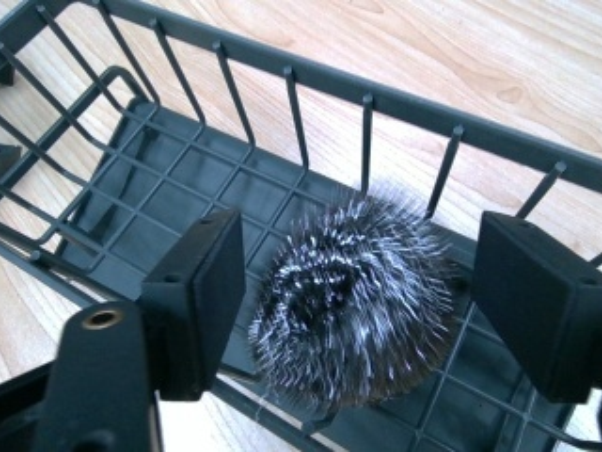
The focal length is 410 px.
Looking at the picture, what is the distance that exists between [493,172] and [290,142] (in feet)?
0.372

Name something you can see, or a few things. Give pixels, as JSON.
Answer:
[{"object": "spiky metallic scrubber ball", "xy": [352, 300]}]

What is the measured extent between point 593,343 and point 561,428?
3.76 inches

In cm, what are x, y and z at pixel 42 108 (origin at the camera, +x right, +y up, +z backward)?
(-16.8, 7.7, -27.7)

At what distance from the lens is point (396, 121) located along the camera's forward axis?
23.4cm

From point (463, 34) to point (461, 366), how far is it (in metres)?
0.210

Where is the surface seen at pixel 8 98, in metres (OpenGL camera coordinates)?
(-0.195, 0.085, -0.285)

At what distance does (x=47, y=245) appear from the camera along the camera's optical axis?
0.688ft

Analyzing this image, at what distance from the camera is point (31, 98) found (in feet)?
0.924

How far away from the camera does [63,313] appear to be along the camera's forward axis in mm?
209

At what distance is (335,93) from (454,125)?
1.44 inches

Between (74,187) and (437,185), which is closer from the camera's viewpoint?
(437,185)

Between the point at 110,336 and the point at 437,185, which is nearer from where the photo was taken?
the point at 110,336

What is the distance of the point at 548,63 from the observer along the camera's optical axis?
237mm

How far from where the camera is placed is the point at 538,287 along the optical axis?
0.072 metres

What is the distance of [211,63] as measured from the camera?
272 mm

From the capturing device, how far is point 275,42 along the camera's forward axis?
274mm
